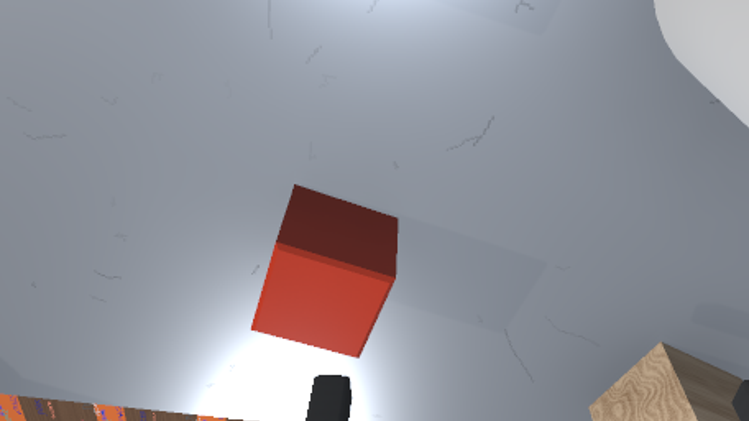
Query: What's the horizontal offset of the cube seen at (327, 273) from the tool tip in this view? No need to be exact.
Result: left 2 in
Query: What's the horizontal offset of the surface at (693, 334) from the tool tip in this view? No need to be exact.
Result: right 3 in
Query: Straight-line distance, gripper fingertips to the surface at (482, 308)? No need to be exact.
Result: 3 in
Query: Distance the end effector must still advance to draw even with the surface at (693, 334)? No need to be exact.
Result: 3 in
